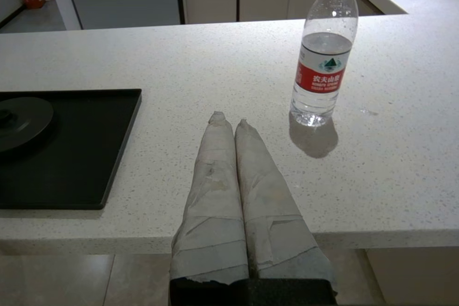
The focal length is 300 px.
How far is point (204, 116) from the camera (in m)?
0.465
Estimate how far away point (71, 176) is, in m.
0.391
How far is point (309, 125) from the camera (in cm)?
43.4
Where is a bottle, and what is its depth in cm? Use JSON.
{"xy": [331, 20], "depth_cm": 33.8}
